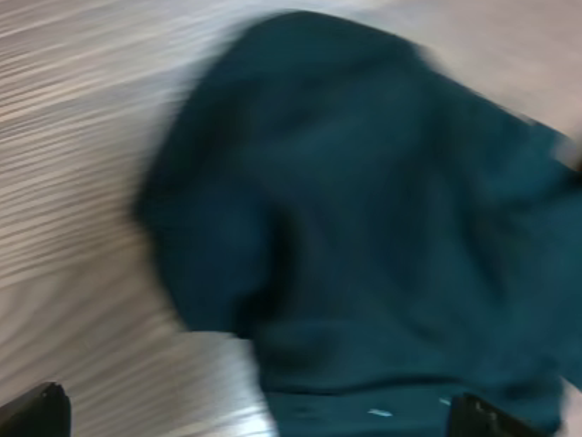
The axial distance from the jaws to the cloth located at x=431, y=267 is 0.171 meters.
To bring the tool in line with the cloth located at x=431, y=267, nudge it right.
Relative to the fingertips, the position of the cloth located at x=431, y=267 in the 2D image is higher.
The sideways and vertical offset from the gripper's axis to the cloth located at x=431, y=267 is 0.102 meters right and 0.061 meters down.
